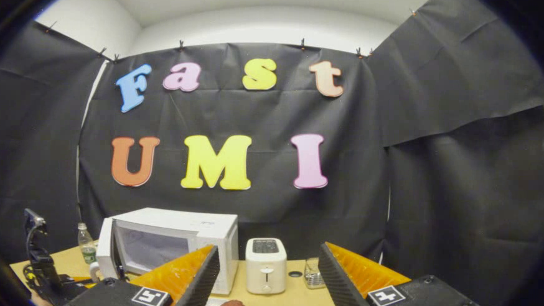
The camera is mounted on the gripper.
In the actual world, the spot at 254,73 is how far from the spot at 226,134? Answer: ~44.9 cm
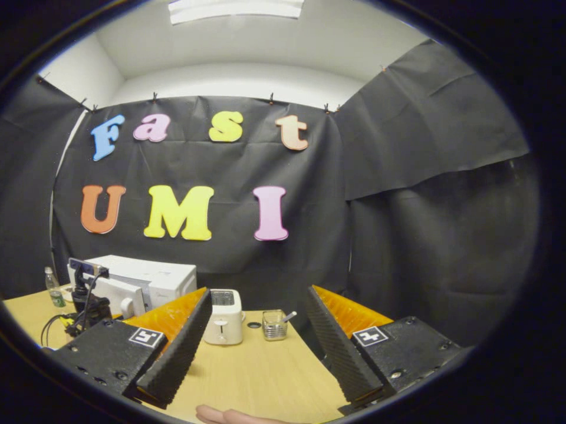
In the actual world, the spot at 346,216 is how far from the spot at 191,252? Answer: ~85.1 cm
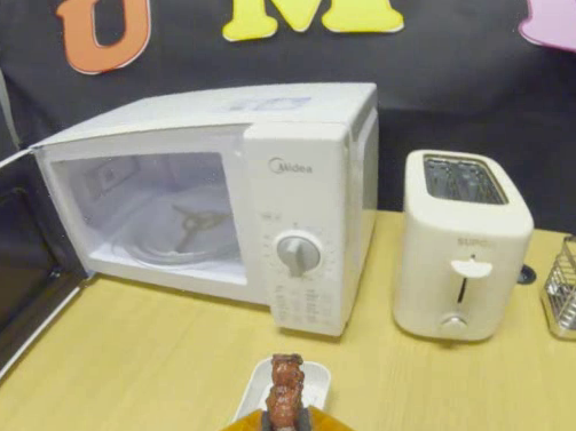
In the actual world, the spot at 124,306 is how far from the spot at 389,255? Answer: ~39.2 cm
